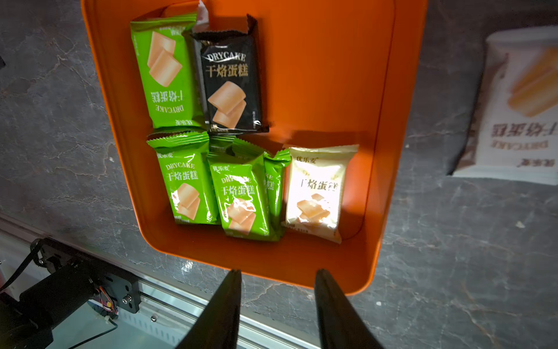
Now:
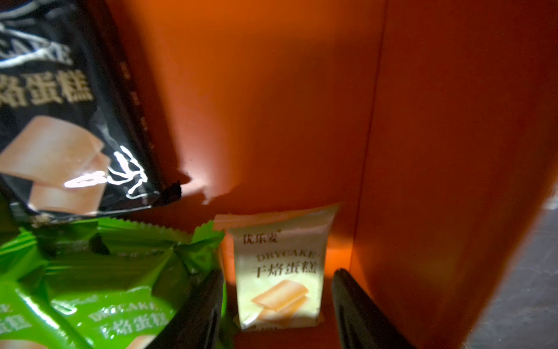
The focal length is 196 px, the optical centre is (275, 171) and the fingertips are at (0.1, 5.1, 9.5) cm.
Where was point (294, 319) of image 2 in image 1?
[320, 228]
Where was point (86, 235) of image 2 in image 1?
[226, 145]
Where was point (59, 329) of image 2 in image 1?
[207, 183]
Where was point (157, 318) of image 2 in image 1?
[248, 189]
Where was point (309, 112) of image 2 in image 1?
[346, 91]
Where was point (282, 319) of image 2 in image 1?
[312, 225]
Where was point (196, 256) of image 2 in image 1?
[274, 167]
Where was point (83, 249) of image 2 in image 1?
[223, 152]
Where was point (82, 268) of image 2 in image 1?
[223, 155]
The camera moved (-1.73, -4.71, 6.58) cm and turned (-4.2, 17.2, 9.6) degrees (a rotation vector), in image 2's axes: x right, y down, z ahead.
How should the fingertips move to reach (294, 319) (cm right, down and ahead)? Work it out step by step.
Same point in image 1: (320, 228)
Lens distortion: small
Corrected for the turn = (320, 228) rotated by (4.2, -17.2, -9.6) degrees = (268, 208)
Parallax in y = 208 - 319 = -111 px
Pixels from centre = 208 - 171 = 37 px
Depth = (focal length * move down - pixels from centre * move ahead) / parallax = (196 * (-4.71) - 37 * 6.58) / (-111) = (-923.16 - 243.46) / (-111) = -1166.62 / (-111) = 10.5 cm
Right of the camera ≈ 1.0 cm
Down from the camera ≈ 7.4 cm
From the fingertips = (right, down, depth) - fingertips = (1.0, 7.4, 10.5) - (0.1, 5.1, 9.5) = (0.9, 2.3, 1.0) cm
If I closed now, would that point be between the fingertips? no
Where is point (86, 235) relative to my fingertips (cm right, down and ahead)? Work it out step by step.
Same point in image 1: (226, 145)
Lens distortion: small
Corrected for the turn = (226, 145) rotated by (4.2, -17.2, -9.6) degrees = (149, 141)
Parallax in y = 141 - 235 = -94 px
Pixels from centre = 141 - 171 = -30 px
Depth = (focal length * move down - pixels from centre * move ahead) / parallax = (196 * (-4.71) - (-30) * 6.58) / (-94) = (-923.16 - (-197.4)) / (-94) = -725.76 / (-94) = 7.7 cm
Right of the camera = (x - centre x) * depth / focal length = (86 - 275) * 7.7 / 196 = -7.4 cm
Down from the camera = (y - centre y) * depth / focal length = (235 - 171) * 7.7 / 196 = 2.5 cm
From the fingertips = (right, down, depth) - fingertips = (-7.4, 2.5, 7.7) - (0.1, 5.1, 9.5) = (-7.5, -2.6, -1.8) cm
If I closed now, would that point be between the fingertips? no
